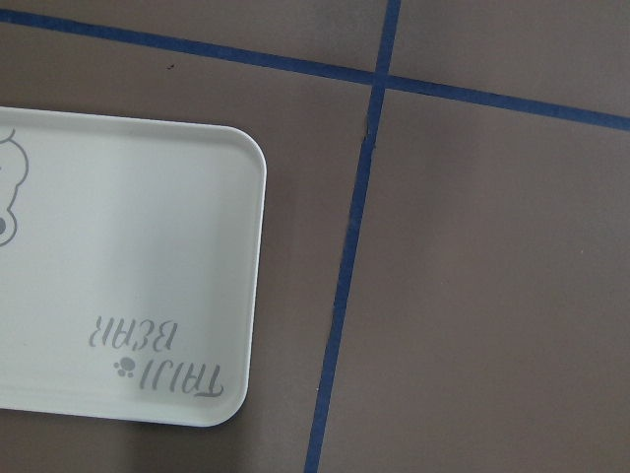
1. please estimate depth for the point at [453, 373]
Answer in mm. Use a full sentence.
From the viewpoint of this photo, the point at [453, 373] is 352 millimetres away.
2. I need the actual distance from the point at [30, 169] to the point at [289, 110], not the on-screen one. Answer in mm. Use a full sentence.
Between the point at [30, 169] and the point at [289, 110], the distance is 204 millimetres.
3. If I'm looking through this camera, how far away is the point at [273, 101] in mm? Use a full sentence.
Along the camera's viewing axis, the point at [273, 101] is 350 millimetres out.
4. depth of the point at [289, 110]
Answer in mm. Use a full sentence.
The camera is separated from the point at [289, 110] by 350 millimetres.
